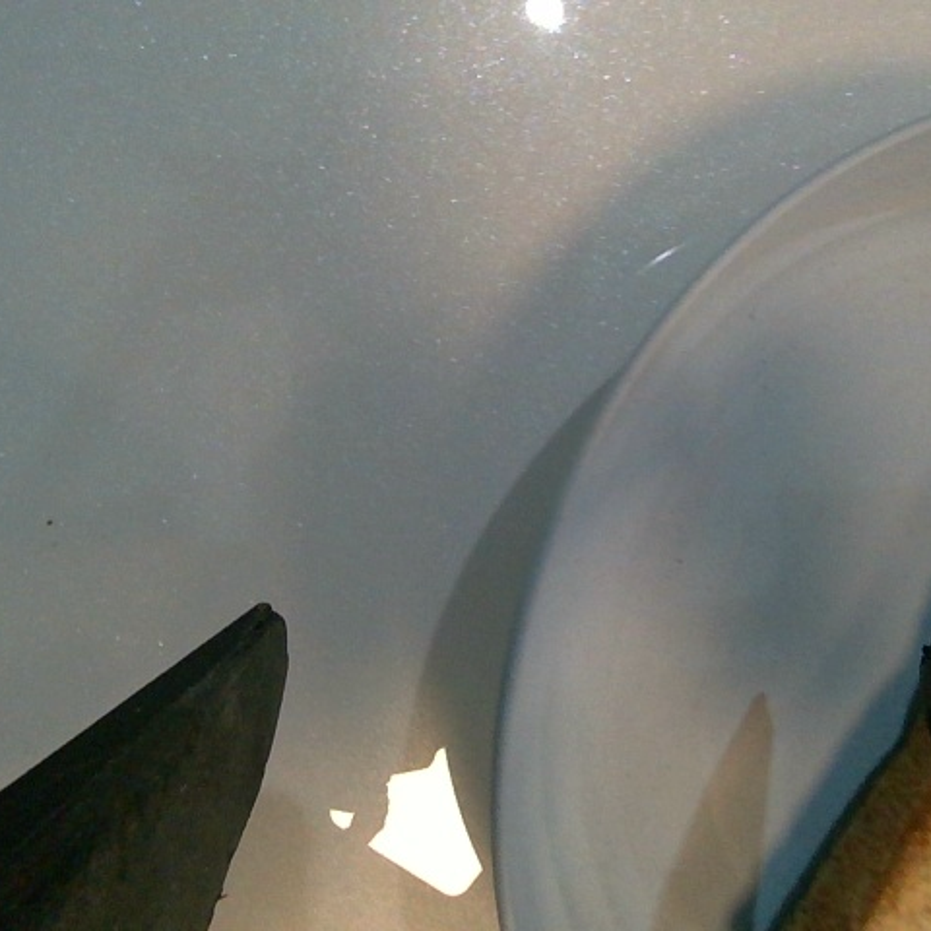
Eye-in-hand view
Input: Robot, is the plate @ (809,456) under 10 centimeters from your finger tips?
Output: yes
